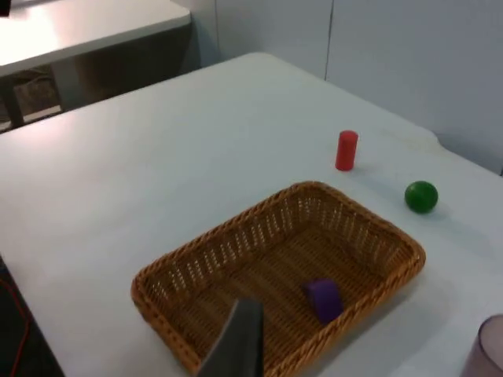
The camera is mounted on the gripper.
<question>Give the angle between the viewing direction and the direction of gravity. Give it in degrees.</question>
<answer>52</answer>
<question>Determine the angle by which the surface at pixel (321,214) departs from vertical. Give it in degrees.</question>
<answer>16</answer>
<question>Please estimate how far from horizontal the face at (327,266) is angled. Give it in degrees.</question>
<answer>1</answer>
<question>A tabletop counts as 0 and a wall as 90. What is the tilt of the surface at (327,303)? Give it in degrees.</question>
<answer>47</answer>
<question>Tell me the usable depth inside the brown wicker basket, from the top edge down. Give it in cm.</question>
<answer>5.7</answer>
